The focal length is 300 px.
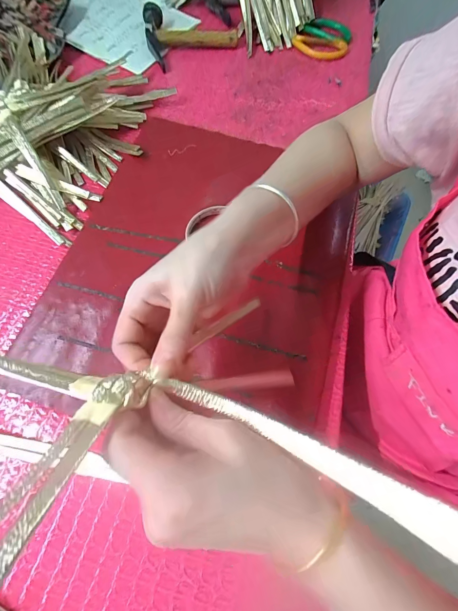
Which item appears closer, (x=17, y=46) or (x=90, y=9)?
(x=17, y=46)

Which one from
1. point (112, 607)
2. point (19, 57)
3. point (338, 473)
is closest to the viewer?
point (338, 473)

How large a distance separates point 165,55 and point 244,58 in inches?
5.26

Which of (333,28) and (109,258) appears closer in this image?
(109,258)

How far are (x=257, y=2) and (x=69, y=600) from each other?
0.811 metres

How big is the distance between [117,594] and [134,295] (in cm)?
25.0

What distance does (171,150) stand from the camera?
40.0 centimetres

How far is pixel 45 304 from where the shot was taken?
0.306 meters

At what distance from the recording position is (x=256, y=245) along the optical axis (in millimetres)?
213

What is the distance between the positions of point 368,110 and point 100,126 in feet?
1.176

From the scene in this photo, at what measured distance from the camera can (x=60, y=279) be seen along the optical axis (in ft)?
1.041

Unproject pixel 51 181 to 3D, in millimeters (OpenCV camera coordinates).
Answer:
(-217, -151, 361)

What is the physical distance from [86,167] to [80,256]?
14.6 centimetres

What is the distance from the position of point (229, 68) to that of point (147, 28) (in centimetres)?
15.4

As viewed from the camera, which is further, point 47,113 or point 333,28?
point 333,28

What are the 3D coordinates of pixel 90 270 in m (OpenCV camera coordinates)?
(-0.153, -0.038, 0.326)

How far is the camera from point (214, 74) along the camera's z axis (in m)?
0.487

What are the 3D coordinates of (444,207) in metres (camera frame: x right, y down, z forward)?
(0.162, -0.074, 0.223)

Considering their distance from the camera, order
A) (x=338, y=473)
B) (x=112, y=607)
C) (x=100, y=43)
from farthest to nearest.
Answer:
(x=100, y=43), (x=112, y=607), (x=338, y=473)

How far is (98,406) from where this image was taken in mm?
145

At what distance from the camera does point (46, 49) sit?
478 mm

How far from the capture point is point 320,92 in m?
0.479

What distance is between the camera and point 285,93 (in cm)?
48.3
